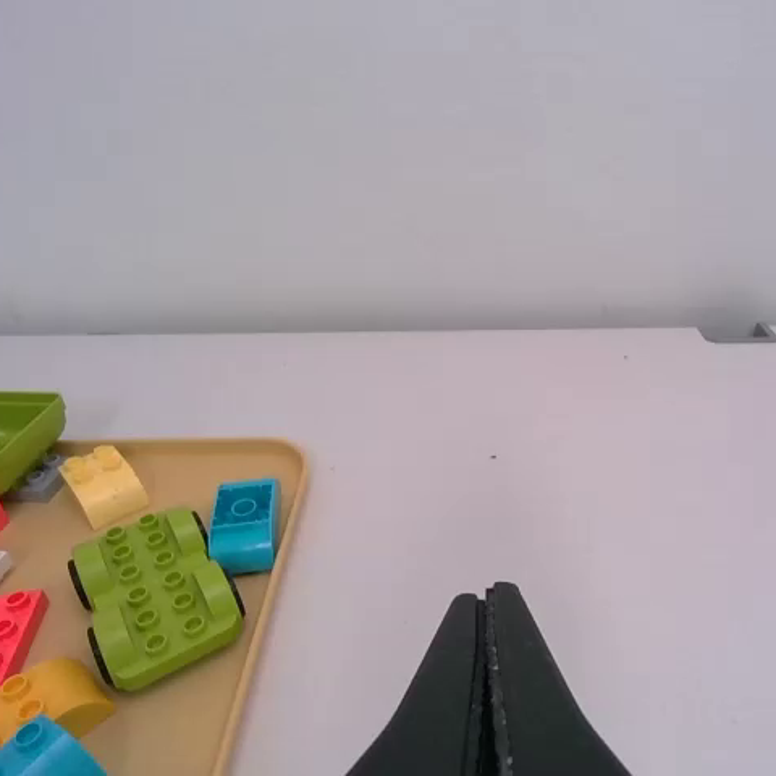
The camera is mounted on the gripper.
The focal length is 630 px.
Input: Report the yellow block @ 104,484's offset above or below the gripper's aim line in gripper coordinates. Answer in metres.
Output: Move 0.132 metres down.
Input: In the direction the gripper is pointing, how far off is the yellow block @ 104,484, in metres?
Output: 0.230 metres forward.
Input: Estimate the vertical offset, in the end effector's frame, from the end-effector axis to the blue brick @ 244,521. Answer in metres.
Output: Shift 0.135 metres down.
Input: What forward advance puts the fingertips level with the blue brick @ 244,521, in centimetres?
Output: It's 20.0 centimetres.
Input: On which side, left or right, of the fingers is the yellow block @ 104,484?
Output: From what I can see, left.
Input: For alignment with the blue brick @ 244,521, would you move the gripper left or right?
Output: Looks like left.
